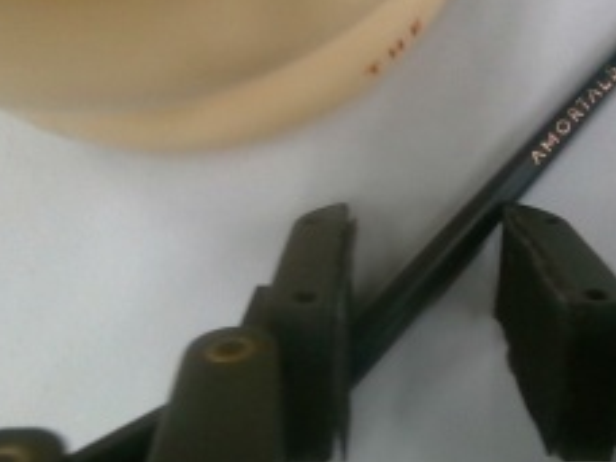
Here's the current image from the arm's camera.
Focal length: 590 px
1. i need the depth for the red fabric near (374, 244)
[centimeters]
can't see any red fabric
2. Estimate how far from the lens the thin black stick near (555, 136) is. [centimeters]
10.6 cm
